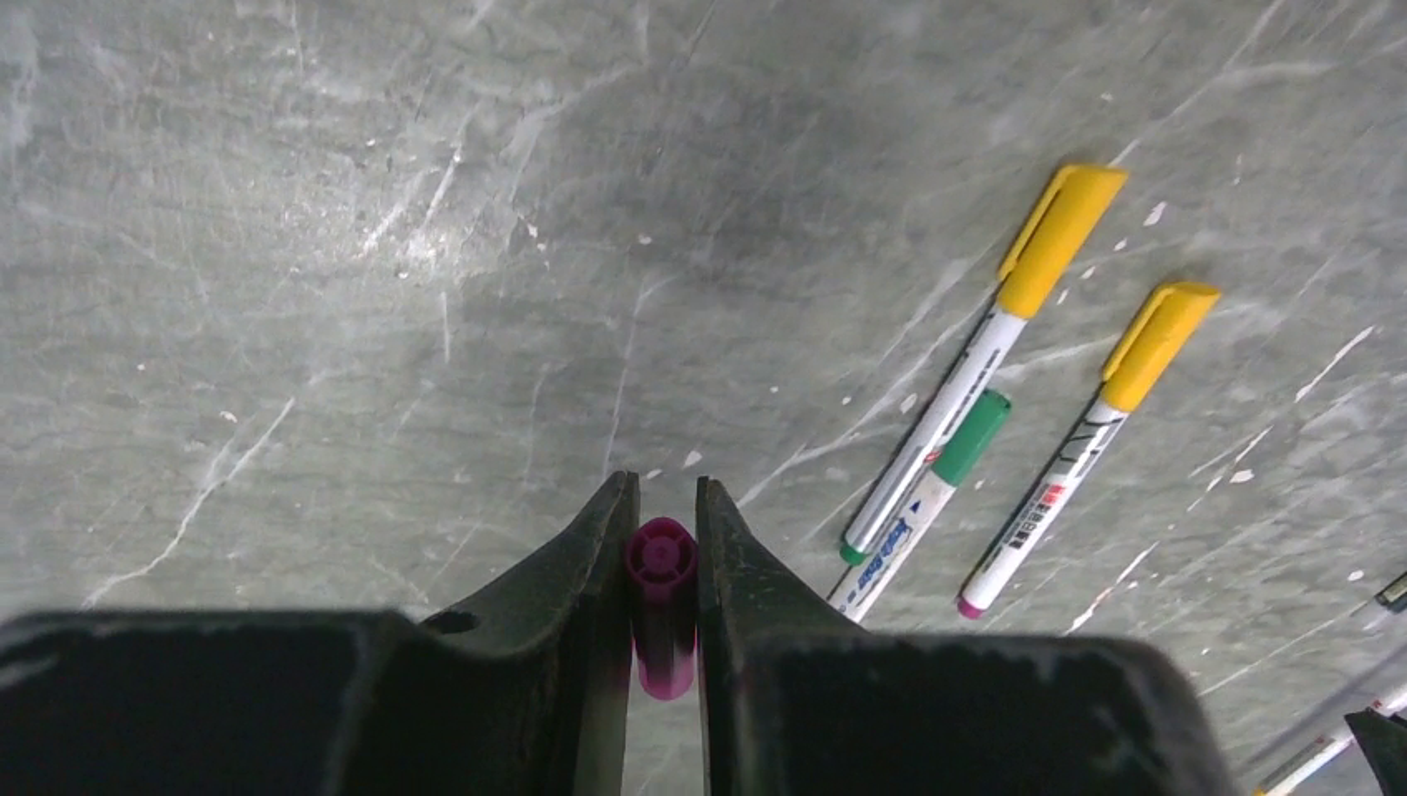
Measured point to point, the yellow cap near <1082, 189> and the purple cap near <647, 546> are 14 centimetres apart.
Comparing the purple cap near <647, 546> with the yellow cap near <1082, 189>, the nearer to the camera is the purple cap.
